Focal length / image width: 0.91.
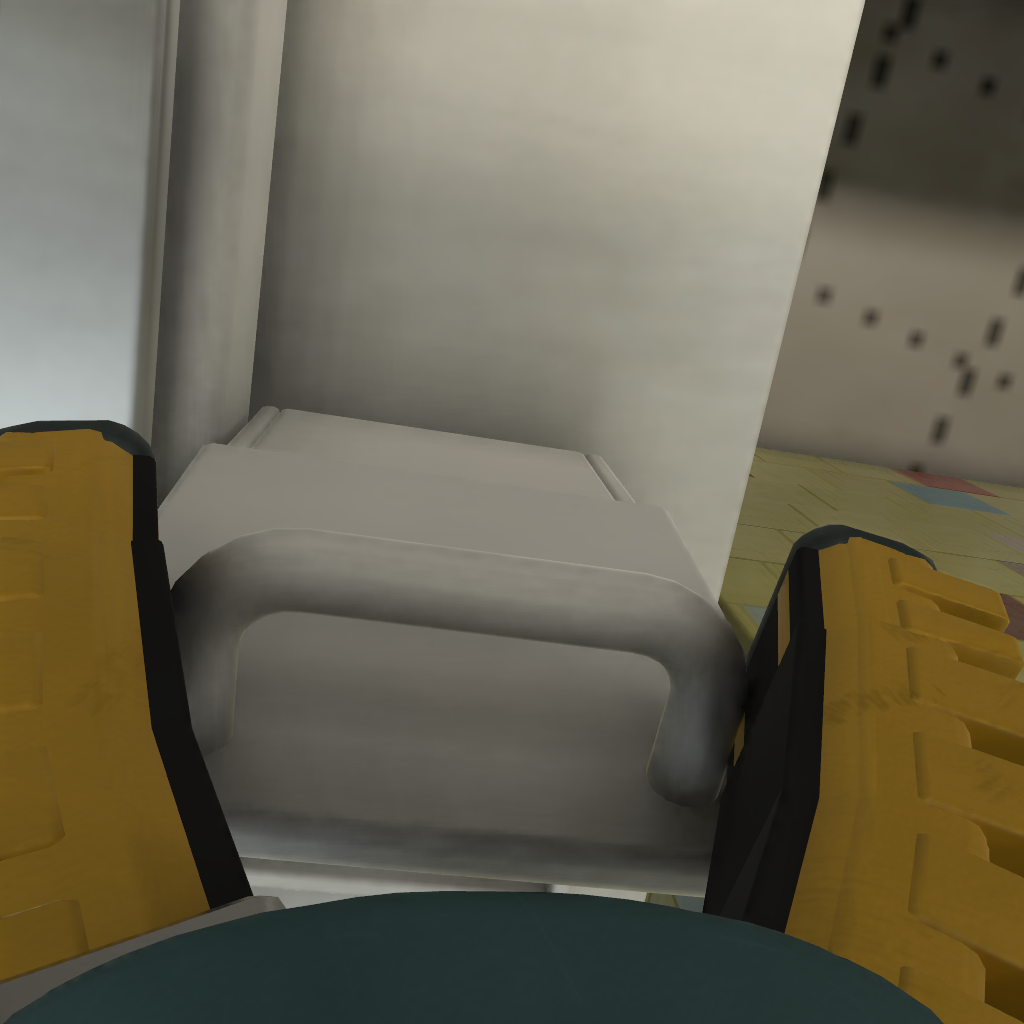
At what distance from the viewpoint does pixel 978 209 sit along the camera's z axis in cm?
118.8

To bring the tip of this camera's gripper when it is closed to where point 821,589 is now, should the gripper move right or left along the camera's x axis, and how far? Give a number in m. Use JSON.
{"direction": "right", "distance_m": 0.041}

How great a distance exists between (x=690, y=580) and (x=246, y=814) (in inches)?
4.17

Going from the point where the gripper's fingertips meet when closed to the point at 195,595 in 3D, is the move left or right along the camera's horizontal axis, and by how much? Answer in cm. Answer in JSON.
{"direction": "left", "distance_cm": 3.1}

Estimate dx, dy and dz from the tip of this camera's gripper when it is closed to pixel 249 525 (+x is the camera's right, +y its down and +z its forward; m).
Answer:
(-0.044, -0.010, 0.058)

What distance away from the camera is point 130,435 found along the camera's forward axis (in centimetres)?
10.8

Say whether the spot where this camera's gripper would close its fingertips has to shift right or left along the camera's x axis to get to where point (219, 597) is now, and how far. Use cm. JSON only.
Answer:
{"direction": "left", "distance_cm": 2.8}

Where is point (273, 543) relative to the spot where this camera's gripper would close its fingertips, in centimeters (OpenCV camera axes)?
(-2.2, -0.9, -1.0)

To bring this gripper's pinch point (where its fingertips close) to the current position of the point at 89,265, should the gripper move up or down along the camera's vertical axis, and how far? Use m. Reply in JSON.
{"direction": "up", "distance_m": 0.065}

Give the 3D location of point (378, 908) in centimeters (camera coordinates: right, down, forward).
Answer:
(-0.6, 1.9, 4.4)

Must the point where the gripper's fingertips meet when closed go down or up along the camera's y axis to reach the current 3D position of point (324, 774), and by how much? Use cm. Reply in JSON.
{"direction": "down", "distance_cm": 2.0}

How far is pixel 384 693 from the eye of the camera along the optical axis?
135 mm

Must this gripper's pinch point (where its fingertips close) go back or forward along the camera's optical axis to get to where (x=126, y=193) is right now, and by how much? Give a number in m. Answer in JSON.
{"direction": "forward", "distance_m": 0.077}

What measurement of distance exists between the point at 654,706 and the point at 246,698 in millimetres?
60

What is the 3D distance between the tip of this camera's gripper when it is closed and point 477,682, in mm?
27

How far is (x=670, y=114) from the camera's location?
0.969ft

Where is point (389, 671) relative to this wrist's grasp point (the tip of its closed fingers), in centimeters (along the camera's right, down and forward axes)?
(-1.3, 1.1, 2.2)

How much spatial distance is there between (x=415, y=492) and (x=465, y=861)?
105mm

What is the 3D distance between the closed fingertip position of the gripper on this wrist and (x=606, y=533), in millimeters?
89

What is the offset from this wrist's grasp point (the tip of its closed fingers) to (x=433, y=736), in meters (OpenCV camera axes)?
(-0.006, 0.018, 0.010)
